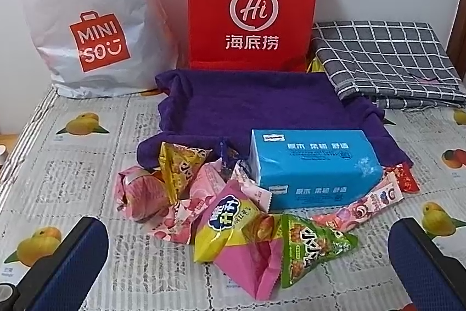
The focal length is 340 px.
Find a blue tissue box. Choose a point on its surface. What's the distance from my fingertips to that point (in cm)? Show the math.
Where the fingertips would meet: at (249, 212), depth: about 13.1 cm
Blue tissue box: at (308, 167), depth: about 38.0 cm
Forward = object depth - fingertip depth = 38.0 - 13.1 = 24.9 cm
Right of the fingertips: about 6.7 cm
Down from the fingertips: about 1.5 cm
Total distance = sqrt(forward^2 + right^2 + down^2) = sqrt(24.9^2 + 6.7^2 + 1.5^2) = 25.8 cm
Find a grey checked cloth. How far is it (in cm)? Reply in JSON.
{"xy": [399, 66], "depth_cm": 66.7}
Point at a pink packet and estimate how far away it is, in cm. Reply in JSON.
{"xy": [387, 192], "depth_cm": 38.5}
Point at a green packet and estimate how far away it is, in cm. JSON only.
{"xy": [308, 242], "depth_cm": 30.9}
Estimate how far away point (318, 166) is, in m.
0.383
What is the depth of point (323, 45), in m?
0.665
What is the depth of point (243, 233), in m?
0.301
